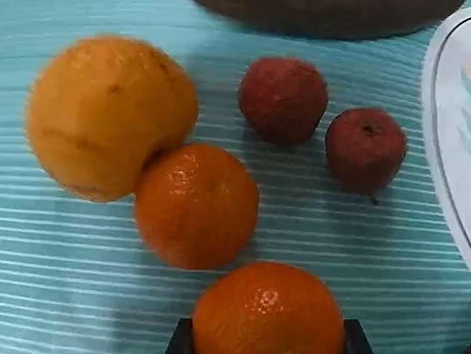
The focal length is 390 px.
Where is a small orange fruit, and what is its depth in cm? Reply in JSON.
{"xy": [266, 327], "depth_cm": 9.6}
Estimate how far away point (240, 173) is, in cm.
11.7
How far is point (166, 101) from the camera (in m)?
0.102
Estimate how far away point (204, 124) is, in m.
0.143
